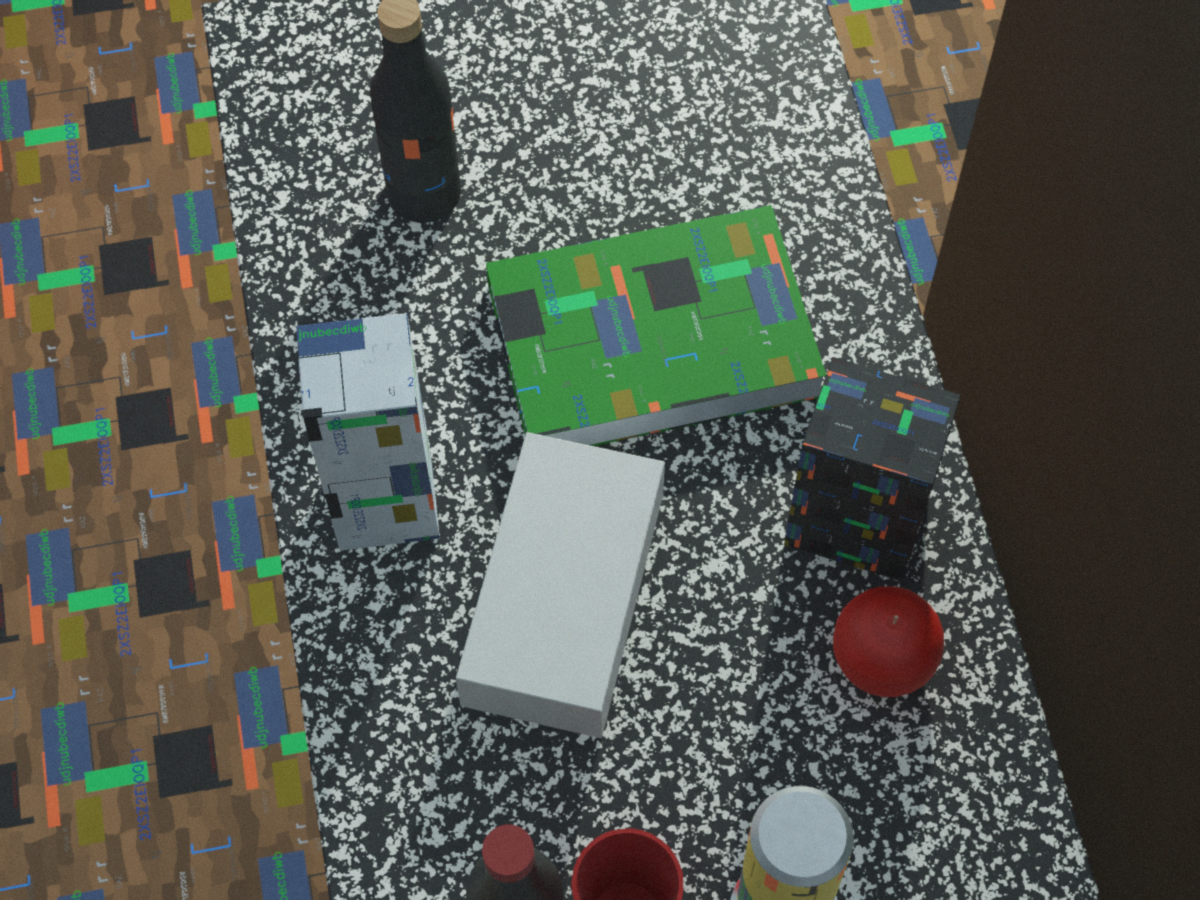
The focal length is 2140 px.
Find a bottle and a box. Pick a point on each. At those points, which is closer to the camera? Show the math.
Bottle: at (413, 119), depth ≈ 158.3 cm
Box: at (868, 467), depth ≈ 143.0 cm
Compare the depths: 143.0 < 158.3
Closer: box
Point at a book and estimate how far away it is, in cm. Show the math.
Position in the image: (655, 329)
Edges: (507, 361), (801, 298)
Span in the image = √((801 − 507)² + (361 − 298)²) = 301 px
Real span ≈ 23.0 cm
Depth = focal length × real span / span in the image = 2140 × 23.0 / 301 = 163.5 cm
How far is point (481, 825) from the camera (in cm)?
148.9
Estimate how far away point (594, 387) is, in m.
1.60
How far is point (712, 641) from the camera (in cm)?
154.9
